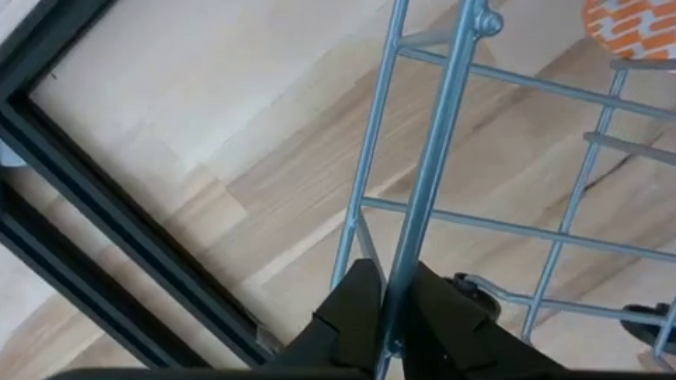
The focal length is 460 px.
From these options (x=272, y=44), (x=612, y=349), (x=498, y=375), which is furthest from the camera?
(x=612, y=349)

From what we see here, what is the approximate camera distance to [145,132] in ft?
0.926

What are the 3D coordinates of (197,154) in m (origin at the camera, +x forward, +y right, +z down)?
(0.286, -0.088, -0.022)

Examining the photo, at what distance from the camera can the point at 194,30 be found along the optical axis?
0.869 feet

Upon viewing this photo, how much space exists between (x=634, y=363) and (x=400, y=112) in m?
0.258

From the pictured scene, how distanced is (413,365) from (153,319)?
27.9 cm

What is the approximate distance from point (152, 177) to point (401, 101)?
0.164m

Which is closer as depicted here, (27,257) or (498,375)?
(498,375)

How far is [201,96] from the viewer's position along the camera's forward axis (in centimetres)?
27.6

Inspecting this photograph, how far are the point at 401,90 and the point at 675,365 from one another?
0.291 meters

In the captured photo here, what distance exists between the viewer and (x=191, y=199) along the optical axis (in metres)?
0.295

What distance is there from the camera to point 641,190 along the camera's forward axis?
0.950 feet

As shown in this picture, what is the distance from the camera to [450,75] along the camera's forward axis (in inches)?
3.19

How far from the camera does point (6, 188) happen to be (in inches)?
11.17

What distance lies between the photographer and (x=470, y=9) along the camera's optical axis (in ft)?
0.258

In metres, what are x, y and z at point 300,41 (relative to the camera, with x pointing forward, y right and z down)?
(0.266, -0.021, -0.086)

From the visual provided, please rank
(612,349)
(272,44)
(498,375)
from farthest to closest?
(612,349) > (272,44) > (498,375)

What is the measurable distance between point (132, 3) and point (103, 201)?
11.7 centimetres

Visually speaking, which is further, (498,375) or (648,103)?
(648,103)

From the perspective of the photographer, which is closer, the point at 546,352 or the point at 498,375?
the point at 498,375

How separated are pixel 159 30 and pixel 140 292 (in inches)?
6.77

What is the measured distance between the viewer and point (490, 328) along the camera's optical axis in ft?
0.229

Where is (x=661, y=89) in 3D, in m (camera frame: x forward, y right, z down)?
(0.271, 0.195, -0.061)
